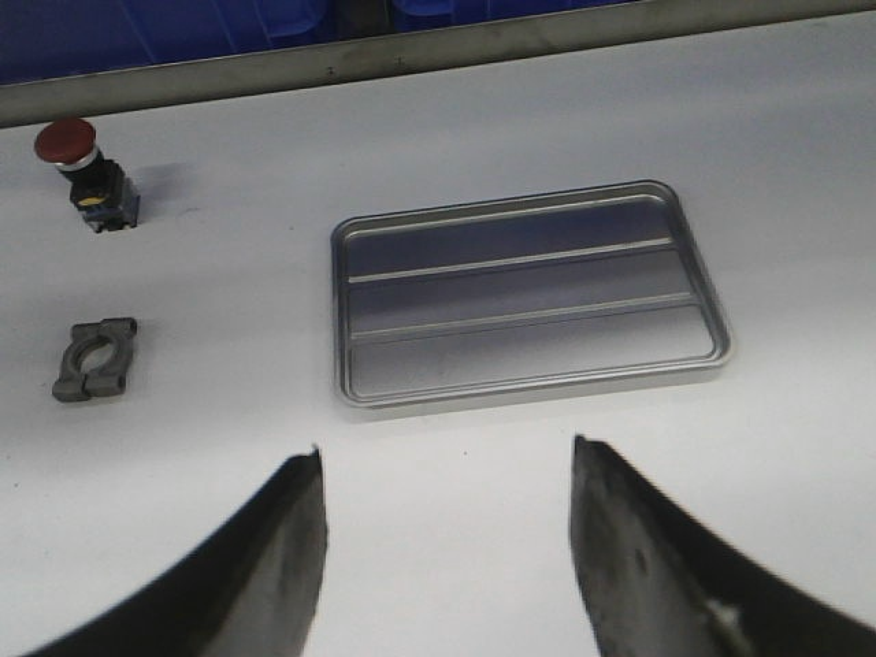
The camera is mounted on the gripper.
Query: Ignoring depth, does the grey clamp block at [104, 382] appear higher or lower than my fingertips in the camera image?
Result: higher
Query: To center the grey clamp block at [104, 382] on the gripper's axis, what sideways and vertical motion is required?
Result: 20.0 centimetres to the left, 10.9 centimetres down
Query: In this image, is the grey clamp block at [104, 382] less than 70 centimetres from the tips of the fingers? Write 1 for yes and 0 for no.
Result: 1
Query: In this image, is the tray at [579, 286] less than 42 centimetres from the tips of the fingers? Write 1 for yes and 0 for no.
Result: 1
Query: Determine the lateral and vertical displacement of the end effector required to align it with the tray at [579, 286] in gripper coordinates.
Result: 8.6 centimetres to the right, 6.3 centimetres down
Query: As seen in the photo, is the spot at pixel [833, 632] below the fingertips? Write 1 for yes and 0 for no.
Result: 1
